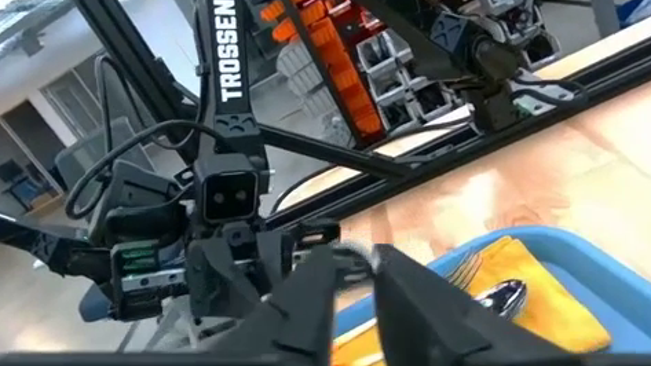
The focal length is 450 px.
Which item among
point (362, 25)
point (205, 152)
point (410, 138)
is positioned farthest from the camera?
point (362, 25)

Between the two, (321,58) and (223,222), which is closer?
(223,222)

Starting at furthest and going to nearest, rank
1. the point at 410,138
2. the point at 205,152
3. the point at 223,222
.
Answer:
the point at 410,138 → the point at 205,152 → the point at 223,222

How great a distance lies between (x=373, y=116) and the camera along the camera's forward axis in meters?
2.547

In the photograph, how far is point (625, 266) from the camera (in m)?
0.304

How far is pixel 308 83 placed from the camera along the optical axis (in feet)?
8.577

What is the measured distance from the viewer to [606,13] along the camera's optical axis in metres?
2.223

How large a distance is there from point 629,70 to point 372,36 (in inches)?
71.15

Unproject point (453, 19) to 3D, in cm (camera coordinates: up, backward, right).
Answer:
(18.6, -50.9, 14.5)

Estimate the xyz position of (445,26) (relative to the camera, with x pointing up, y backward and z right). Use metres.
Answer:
(0.177, -0.505, 0.135)

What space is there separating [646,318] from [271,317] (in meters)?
0.305

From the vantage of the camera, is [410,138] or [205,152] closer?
[205,152]

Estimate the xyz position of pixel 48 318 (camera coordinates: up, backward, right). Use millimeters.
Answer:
(-1008, -3182, -2061)

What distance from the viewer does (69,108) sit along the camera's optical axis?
193.86 inches

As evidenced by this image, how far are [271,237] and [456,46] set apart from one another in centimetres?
31.9

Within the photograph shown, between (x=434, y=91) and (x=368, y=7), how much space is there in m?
1.720

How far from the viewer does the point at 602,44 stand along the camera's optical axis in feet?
2.085

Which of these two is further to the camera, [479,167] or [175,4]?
[175,4]

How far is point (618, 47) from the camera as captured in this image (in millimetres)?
596

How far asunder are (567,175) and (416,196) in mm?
172

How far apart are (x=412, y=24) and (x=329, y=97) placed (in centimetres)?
217.6

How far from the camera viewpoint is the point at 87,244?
611 mm

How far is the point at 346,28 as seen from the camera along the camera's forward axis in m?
2.293
